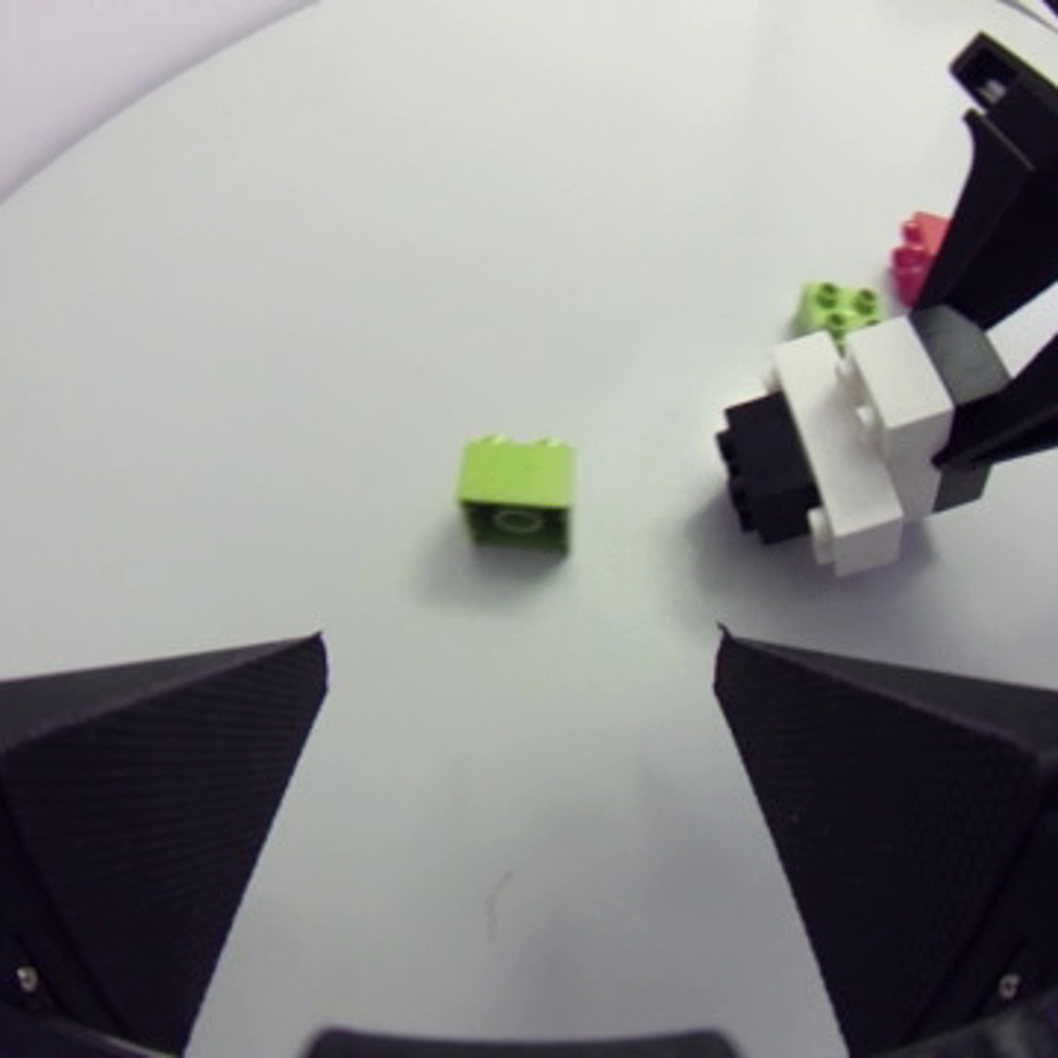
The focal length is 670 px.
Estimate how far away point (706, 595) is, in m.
0.193
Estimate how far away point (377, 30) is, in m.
0.422
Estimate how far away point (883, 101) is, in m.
0.341
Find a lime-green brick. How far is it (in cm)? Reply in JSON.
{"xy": [518, 471], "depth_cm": 18.3}
